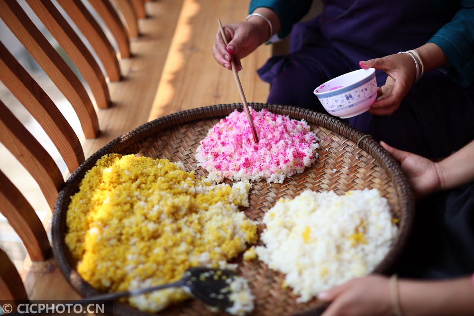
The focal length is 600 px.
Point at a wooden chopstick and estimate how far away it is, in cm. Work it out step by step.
Position in the image: (240, 86)
Edge pixels: (218, 18), (257, 141)
Size in the image = √((257 - 218)² + (141 - 18)²) = 129 px
True size ≈ 24.2 cm
Depth = focal length × true size / size in the image = 600 × 24.2 / 129 = 112.6 cm
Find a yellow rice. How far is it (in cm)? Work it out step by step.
Position in the image: (152, 226)
Edge pixels: (68, 230), (253, 222)
Size in the image = √((253 - 68)² + (230 - 222)²) = 185 px
True size ≈ 30.1 cm
Depth = focal length × true size / size in the image = 600 × 30.1 / 185 = 97.6 cm
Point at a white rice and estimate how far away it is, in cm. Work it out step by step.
Position in the image: (326, 238)
Edge pixels: (259, 257), (391, 220)
Size in the image = √((391 - 259)² + (257 - 220)²) = 137 px
True size ≈ 21.2 cm
Depth = focal length × true size / size in the image = 600 × 21.2 / 137 = 92.8 cm
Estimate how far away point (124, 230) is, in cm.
96.1
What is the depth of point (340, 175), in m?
1.091
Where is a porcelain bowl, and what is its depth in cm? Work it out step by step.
Position in the image: (349, 93)
Edge pixels: (321, 103), (376, 82)
Size in the image = √((376 - 321)² + (103 - 82)²) = 59 px
True size ≈ 10.4 cm
Depth = focal length × true size / size in the image = 600 × 10.4 / 59 = 105.8 cm
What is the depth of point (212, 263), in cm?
94.8
